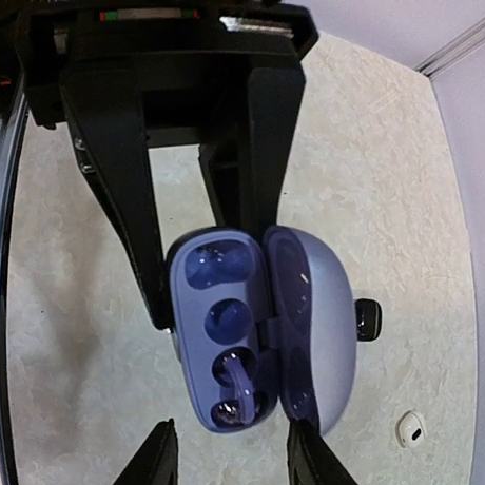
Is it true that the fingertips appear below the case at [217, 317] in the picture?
yes
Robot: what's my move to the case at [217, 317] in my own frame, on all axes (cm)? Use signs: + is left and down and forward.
[+0.4, -3.0, +1.8]
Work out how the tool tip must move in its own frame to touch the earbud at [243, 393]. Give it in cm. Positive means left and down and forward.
[-0.3, -1.3, +0.5]
